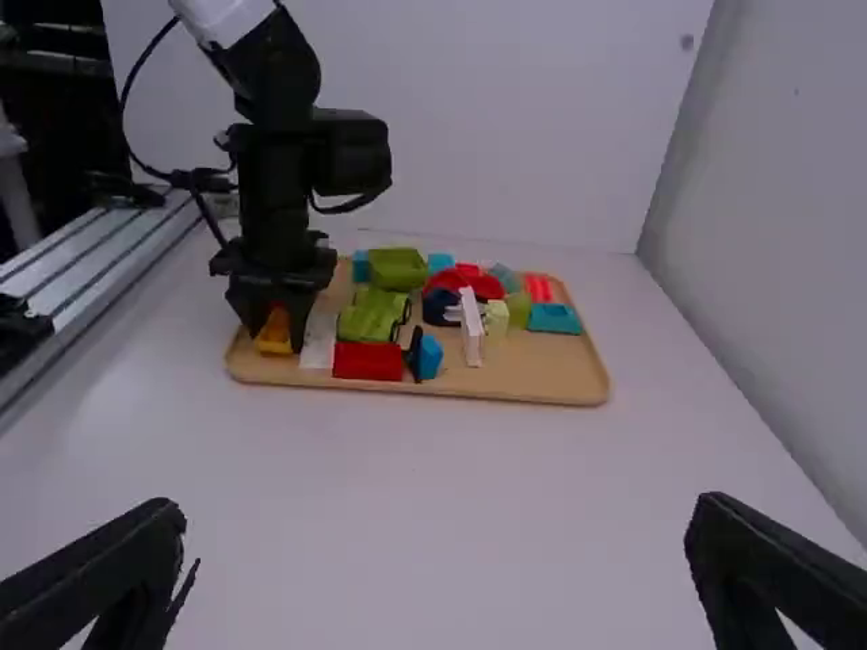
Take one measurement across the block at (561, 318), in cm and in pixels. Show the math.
Actual size ~ 5.8 cm
Edge pixels: (529, 316), (579, 320)
Size in the image = sqrt((579 - 529)**2 + (320 - 316)**2) = 50 px
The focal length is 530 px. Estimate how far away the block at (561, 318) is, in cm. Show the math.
Distance from the camera = focal length * actual size / size in the image = 530 * 5.8 / 50 = 61.5 cm
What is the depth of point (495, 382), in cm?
52.3
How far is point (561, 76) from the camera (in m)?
0.715
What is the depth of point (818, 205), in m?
0.507
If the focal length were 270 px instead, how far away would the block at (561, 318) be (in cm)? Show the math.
Distance from the camera = focal length * actual size / size in the image = 270 * 5.8 / 50 = 31.3 cm
